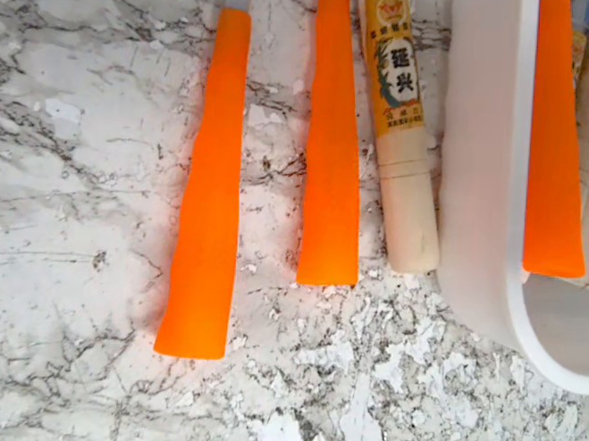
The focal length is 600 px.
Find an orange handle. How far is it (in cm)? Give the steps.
Pixel: (203, 268)
Edge pixels: (188, 357), (250, 25)
Span in the image = sqrt((250 - 188)**2 + (357 - 25)**2) = 338 px
Actual span ~ 14.0 cm
Distance from the camera = focal length * actual span / span in the image = 600 * 14.0 / 338 = 24.9 cm
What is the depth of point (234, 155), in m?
0.264
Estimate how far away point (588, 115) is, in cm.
30.9
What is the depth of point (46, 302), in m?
0.251
